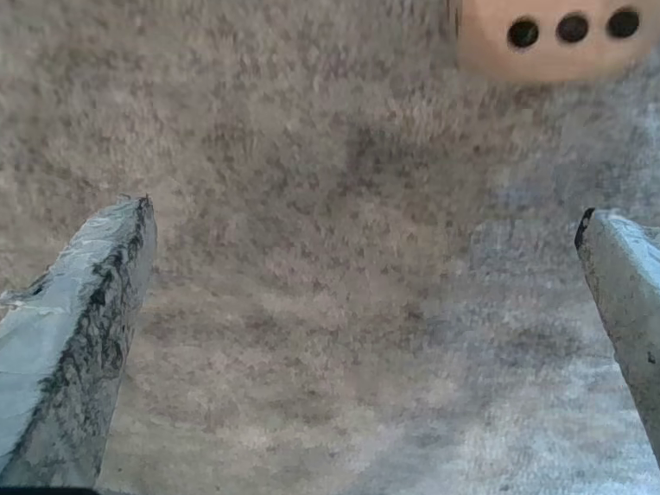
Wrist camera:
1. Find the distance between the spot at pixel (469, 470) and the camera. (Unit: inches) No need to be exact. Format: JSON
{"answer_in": 13}
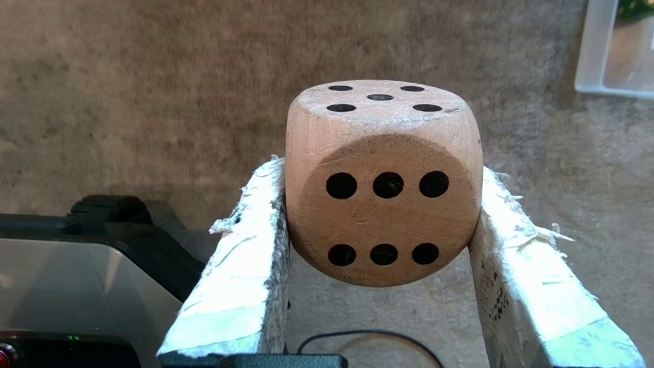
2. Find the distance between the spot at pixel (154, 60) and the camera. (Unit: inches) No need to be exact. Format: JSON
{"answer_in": 23}
